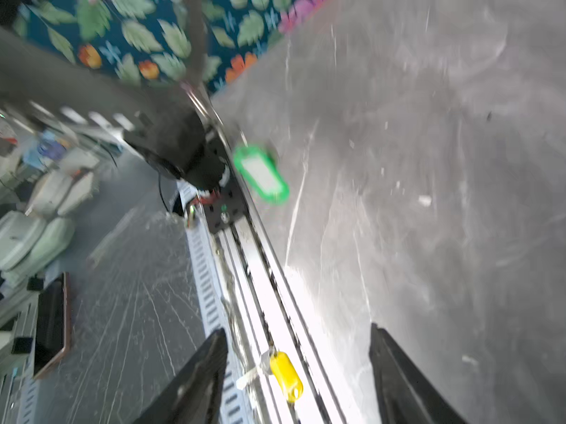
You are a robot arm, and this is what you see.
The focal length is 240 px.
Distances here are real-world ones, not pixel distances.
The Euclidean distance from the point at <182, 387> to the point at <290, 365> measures 0.224 m.
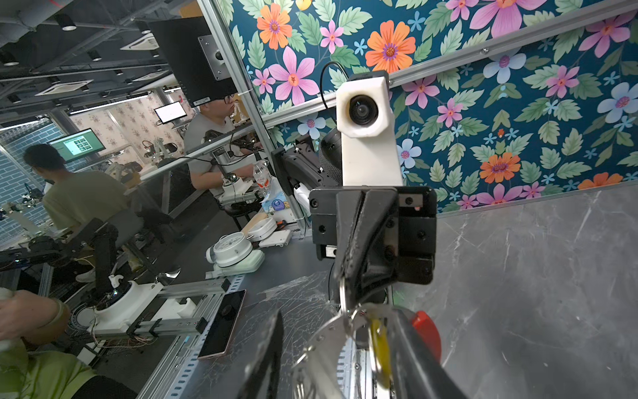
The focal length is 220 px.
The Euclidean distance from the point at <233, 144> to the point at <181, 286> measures 0.478 m.
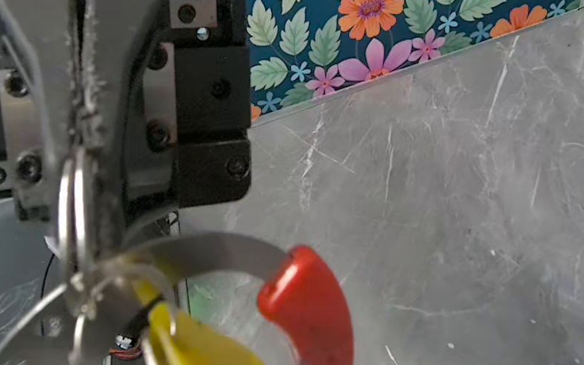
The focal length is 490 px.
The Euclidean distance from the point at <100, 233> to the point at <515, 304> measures 0.466 m.
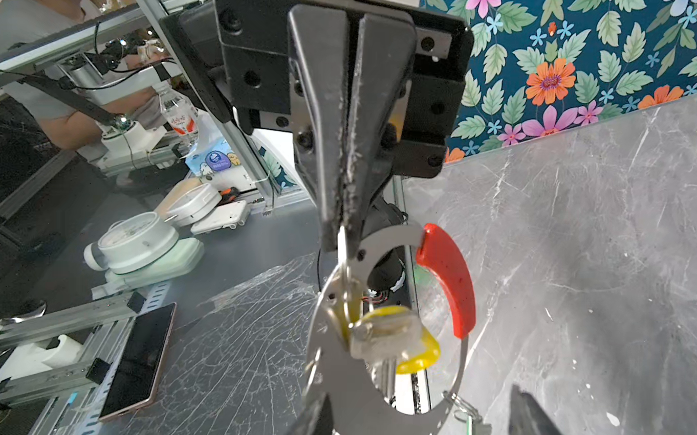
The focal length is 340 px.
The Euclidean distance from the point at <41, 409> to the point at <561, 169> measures 0.912 m.
